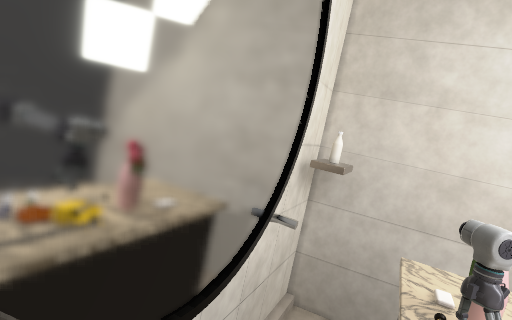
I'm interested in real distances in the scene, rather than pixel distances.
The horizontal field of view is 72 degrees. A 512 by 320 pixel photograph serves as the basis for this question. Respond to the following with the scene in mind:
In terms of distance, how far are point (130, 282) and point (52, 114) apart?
0.388m

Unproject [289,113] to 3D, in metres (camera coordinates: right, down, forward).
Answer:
(0.131, -0.182, 1.371)

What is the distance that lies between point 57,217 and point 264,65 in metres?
0.724

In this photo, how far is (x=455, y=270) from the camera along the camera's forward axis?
2.482 m

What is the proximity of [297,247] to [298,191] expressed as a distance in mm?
637

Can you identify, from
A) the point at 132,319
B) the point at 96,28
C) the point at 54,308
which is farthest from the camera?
the point at 132,319

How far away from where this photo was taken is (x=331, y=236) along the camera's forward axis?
2813mm

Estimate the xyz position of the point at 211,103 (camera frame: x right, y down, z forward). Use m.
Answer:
(-0.105, -0.133, 0.826)

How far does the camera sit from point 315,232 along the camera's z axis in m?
2.863

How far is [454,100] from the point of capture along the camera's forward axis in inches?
96.79

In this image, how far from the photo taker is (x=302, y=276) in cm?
291.4

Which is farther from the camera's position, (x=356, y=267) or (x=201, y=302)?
(x=356, y=267)

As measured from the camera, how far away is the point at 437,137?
2505 mm

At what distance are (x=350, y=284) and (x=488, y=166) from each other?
1.313 meters

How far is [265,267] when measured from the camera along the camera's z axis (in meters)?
2.212

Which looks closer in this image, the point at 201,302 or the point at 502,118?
the point at 201,302

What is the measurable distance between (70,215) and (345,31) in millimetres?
2619

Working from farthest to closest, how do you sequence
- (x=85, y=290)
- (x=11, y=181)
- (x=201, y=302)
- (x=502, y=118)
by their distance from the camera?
1. (x=502, y=118)
2. (x=201, y=302)
3. (x=85, y=290)
4. (x=11, y=181)

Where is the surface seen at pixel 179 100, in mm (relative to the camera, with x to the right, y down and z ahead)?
(-155, -121, 711)

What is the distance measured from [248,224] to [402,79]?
192.3 cm

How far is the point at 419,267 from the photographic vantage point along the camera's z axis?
1877 millimetres

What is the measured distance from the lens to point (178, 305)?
2.984 feet

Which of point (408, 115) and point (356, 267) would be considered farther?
point (356, 267)
